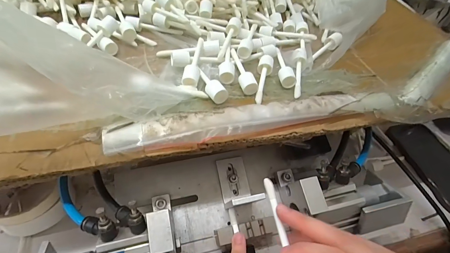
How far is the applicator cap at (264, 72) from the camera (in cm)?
29.3
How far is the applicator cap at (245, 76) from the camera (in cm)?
30.1
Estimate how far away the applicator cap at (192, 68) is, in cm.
29.4
